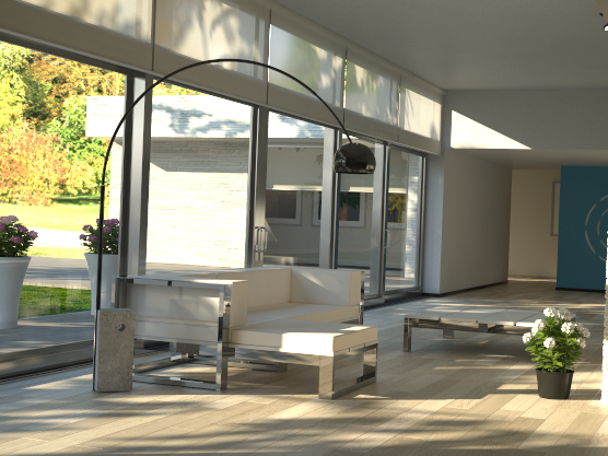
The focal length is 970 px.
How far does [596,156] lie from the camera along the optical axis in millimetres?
14510

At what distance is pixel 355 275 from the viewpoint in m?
7.87

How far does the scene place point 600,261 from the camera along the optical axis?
1652cm

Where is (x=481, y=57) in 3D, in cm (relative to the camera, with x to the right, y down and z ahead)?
(209, -201, 1128)

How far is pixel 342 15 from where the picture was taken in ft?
30.9

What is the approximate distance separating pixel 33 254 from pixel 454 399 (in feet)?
9.26

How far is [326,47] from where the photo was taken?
1014 cm

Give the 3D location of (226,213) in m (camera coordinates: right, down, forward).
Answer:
(-0.66, -0.12, 8.47)

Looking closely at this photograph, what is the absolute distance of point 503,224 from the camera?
17.9 meters

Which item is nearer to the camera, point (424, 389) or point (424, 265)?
point (424, 389)

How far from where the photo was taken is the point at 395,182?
42.9 feet

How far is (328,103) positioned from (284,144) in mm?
1023

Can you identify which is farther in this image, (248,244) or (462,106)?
(462,106)

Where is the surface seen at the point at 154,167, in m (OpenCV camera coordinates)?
(-1.12, -0.45, 7.42)

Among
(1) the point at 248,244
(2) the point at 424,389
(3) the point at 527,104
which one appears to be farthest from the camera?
(3) the point at 527,104

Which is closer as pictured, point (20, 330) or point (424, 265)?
point (20, 330)

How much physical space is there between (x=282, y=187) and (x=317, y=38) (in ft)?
5.40

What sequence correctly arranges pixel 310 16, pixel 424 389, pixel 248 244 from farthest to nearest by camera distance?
pixel 310 16, pixel 248 244, pixel 424 389

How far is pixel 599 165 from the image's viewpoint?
53.7ft

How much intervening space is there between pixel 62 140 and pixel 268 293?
6.59 ft

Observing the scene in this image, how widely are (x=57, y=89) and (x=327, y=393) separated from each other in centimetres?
269

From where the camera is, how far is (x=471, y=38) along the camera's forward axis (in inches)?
402

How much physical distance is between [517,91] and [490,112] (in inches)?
19.3
